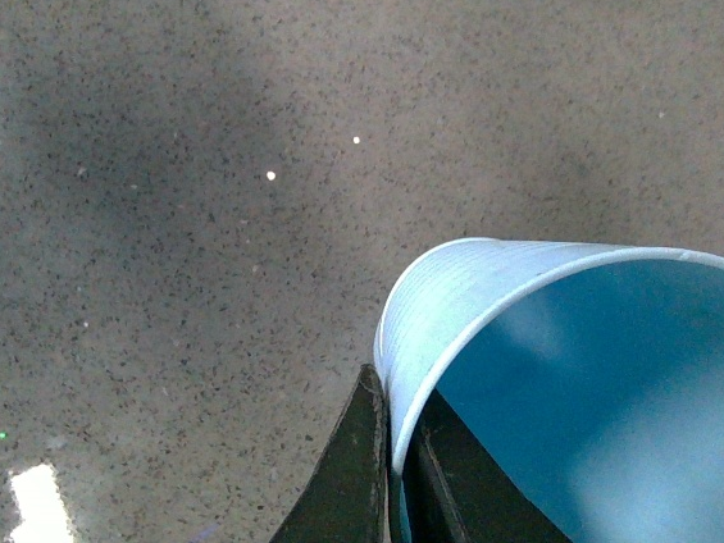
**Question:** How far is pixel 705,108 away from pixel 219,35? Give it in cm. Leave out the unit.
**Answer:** 30.6

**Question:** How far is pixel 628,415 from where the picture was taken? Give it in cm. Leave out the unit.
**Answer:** 13.7

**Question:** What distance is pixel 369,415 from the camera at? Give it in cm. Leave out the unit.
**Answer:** 8.1

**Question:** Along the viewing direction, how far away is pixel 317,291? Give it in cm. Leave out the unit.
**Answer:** 26.4

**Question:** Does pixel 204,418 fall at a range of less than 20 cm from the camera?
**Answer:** no

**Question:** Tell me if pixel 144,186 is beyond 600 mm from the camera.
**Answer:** no

